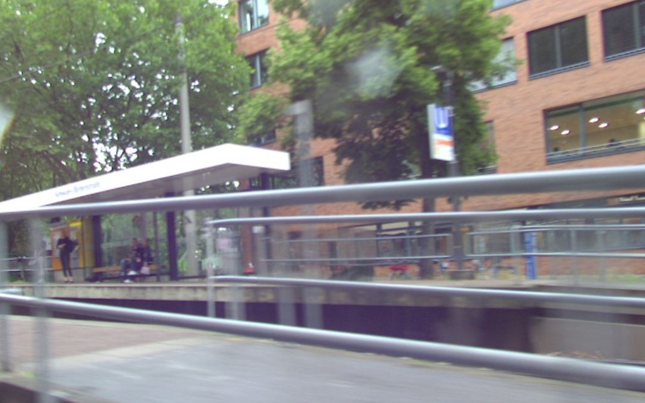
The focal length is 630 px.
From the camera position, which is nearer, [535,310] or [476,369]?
[476,369]

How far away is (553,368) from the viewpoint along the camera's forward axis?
9.13 metres

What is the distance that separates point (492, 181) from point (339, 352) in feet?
63.7

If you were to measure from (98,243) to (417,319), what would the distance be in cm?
1180

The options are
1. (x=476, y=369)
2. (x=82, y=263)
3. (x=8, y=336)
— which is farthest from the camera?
(x=82, y=263)

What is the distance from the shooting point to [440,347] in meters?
11.3

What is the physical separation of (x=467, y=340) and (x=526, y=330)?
0.99 meters

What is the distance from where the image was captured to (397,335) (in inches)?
475

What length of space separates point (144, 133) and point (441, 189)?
1169 centimetres

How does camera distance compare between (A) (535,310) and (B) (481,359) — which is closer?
(B) (481,359)

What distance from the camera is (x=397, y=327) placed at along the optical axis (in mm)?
12081

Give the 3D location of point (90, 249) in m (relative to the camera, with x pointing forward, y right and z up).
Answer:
(19.58, -7.51, -1.49)

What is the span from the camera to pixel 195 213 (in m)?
25.4

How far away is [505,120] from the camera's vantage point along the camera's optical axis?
28537mm

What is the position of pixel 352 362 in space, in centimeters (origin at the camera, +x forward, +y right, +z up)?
(924, 43, -230)

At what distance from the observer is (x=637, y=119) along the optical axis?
3116 cm

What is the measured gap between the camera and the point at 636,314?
981 centimetres

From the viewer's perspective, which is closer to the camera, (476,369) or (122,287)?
(476,369)

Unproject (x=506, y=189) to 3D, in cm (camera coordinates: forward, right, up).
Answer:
(2833, 759, 40)

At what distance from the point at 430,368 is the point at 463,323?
3.01 meters

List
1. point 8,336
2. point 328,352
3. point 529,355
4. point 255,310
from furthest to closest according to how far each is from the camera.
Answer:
point 255,310, point 328,352, point 529,355, point 8,336

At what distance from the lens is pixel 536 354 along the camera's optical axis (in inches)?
370

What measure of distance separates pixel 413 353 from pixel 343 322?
2609 mm
